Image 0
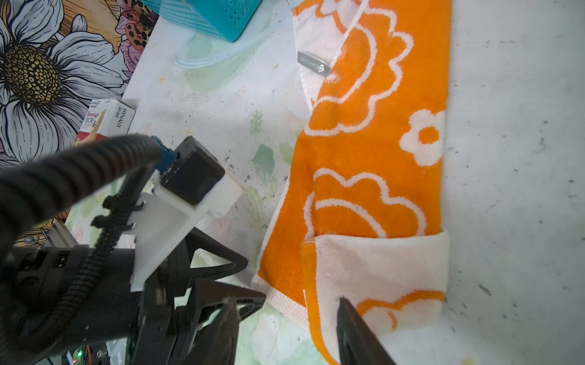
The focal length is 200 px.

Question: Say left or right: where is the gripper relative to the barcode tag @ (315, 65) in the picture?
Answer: Left

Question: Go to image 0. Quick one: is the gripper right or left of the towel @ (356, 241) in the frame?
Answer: Left

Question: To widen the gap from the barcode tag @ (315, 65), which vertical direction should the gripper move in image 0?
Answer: Down

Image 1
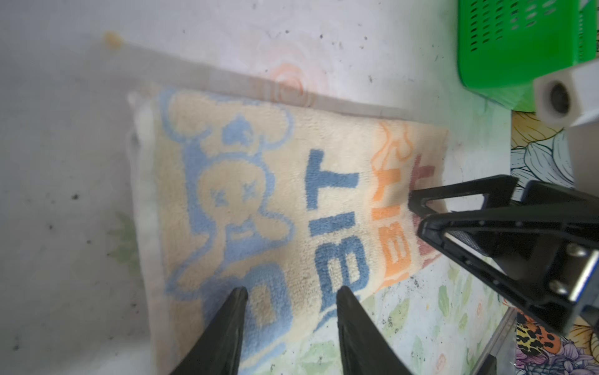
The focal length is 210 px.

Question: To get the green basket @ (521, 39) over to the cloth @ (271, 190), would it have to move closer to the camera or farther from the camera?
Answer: Closer

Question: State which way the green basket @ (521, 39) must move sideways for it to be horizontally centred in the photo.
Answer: Left

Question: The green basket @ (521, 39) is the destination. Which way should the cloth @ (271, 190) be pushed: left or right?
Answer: Right

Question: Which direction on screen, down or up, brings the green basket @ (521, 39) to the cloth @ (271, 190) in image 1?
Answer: Down

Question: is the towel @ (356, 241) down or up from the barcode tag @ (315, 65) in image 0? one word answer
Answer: Down

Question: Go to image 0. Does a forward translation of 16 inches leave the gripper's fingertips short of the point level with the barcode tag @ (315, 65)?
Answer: No

